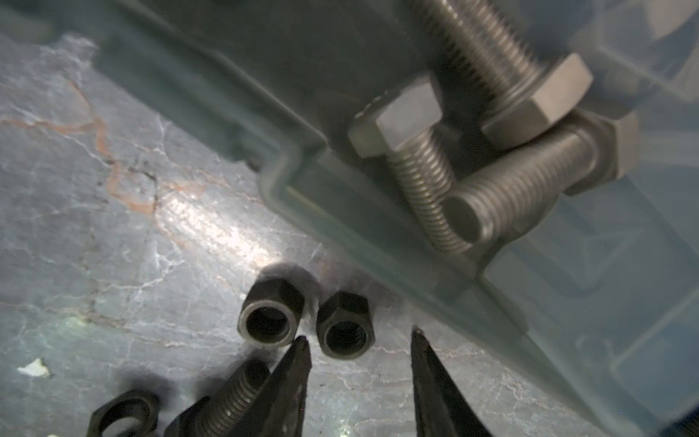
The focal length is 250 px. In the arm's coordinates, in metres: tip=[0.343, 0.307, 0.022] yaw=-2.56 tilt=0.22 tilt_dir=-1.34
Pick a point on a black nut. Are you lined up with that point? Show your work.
Black nut: at (346, 327)
Going straight down, the gripper lands at: (366, 354)
Offset right in the picture ≈ -0.008 m
Offset up in the picture ≈ 0.006 m
Picture right, in the arm's axes = (cos(yaw), sin(yaw)) = (cos(-2.56), sin(-2.56)) = (-0.836, -0.549)
Picture up, in the arm's axes = (-sin(yaw), cos(yaw)) = (0.549, -0.836)
Move = offset right × picture right + offset up × picture up = -0.008 × (-0.836, -0.549) + 0.006 × (0.549, -0.836) = (0.010, -0.001) m
Target = tip + move = (0.343, 0.307) + (0.010, -0.001) = (0.353, 0.306) m
Length of the move = √(0.010² + (-0.001)²) = 0.010 m
Lined up (within 0.02 m)? 0.010 < 0.02, so yes
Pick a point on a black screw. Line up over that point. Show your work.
Black screw: at (234, 397)
Going straight down, the gripper lands at: (366, 354)
Offset right in the picture ≈ -0.051 m
Offset up in the picture ≈ -0.013 m
Picture right, in the arm's axes = (cos(yaw), sin(yaw)) = (cos(-2.56), sin(-2.56)) = (-0.836, -0.549)
Picture up, in the arm's axes = (-sin(yaw), cos(yaw)) = (0.549, -0.836)
Move = offset right × picture right + offset up × picture up = -0.051 × (-0.836, -0.549) + (-0.013) × (0.549, -0.836) = (0.035, 0.039) m
Target = tip + move = (0.343, 0.307) + (0.035, 0.039) = (0.378, 0.346) m
Length of the move = √(0.035² + 0.039²) = 0.052 m
Lined up before the move (within 0.02 m)? 0.052 ≥ 0.02, so no
